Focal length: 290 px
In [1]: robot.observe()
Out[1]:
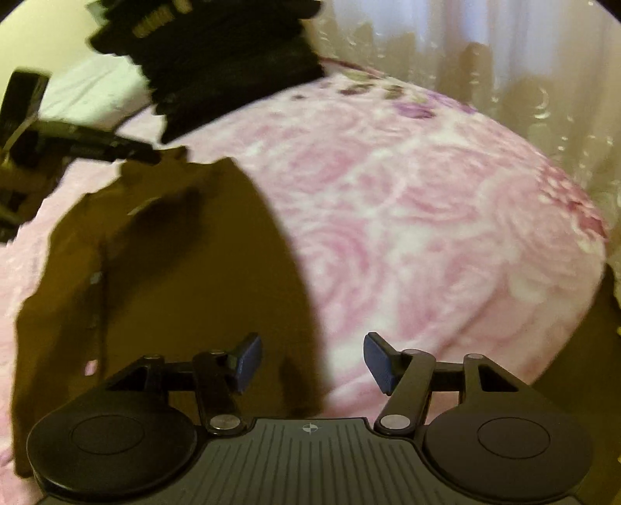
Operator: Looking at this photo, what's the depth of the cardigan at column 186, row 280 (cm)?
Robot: 25.4 cm.
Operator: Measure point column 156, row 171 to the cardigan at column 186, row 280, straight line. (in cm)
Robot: 21.8 cm.
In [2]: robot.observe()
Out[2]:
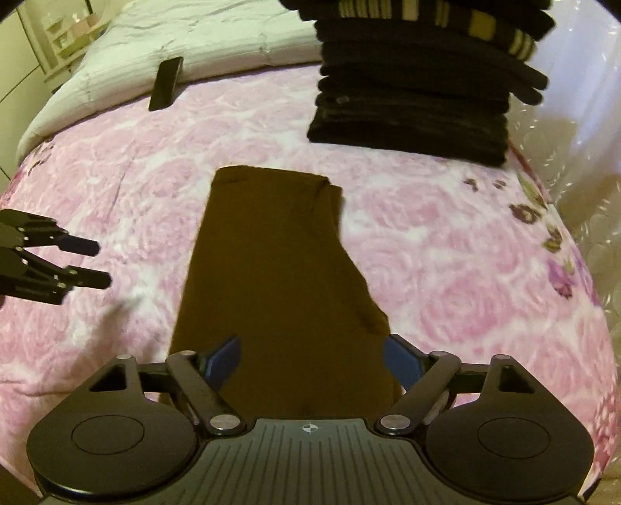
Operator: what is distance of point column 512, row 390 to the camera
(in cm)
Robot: 6.9 cm.
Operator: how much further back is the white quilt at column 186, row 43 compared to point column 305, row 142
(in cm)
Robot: 13.1 cm.
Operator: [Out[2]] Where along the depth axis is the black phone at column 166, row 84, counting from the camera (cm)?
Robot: 56.8 cm.
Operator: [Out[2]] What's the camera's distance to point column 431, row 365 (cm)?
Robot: 8.5 cm.
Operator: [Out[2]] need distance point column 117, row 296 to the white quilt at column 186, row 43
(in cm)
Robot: 69.2 cm.
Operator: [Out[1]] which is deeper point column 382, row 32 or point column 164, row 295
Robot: Point column 382, row 32.
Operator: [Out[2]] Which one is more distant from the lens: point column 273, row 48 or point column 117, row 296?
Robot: Point column 273, row 48.
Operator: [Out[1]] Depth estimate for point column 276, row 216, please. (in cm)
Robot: 28.2 cm.
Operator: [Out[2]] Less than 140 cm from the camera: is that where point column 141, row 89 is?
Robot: Yes.
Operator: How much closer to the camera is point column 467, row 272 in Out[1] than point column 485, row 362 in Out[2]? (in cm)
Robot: 4.2 cm.
